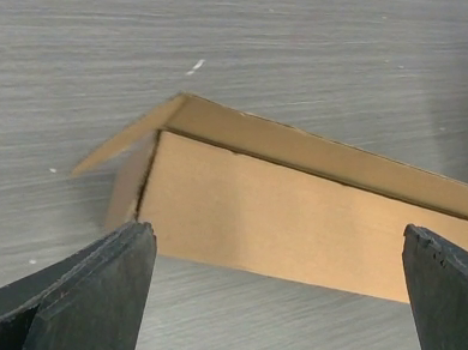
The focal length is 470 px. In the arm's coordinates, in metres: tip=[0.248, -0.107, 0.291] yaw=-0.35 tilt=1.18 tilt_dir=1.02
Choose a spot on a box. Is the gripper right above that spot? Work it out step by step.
Box: pixel (243, 191)
Going straight down, the gripper lands at: (194, 253)
Error right in the image ≈ 0.023 m
Error up in the image ≈ 0.033 m
Image right, in the arm's axes = (cos(yaw), sin(yaw)) = (cos(-0.35), sin(-0.35)) = (0.939, -0.343)
Image up, in the arm's axes = (-sin(yaw), cos(yaw)) = (0.343, 0.939)
Move = error right × image right + error up × image up = 0.023 × (0.939, -0.343) + 0.033 × (0.343, 0.939) = (0.033, 0.023) m
Goal = tip + move = (0.248, -0.107) + (0.033, 0.023) = (0.281, -0.084) m
Distance to move = √(0.033² + 0.023²) = 0.040 m
Lined up (within 0.02 m)? 0.040 ≥ 0.02, so no
